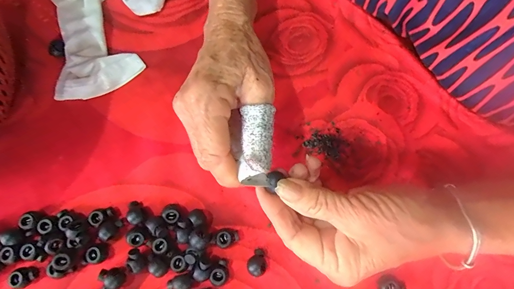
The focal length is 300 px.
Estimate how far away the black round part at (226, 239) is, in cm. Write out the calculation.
Endpoints: (210, 238), (239, 238)
True span ≈ 2.3 cm
Span in the image = 239 - 210 = 29 px
Distance from the camera = focal length · true span / span in the image = 300 · 2.3 / 29 = 23.8 cm
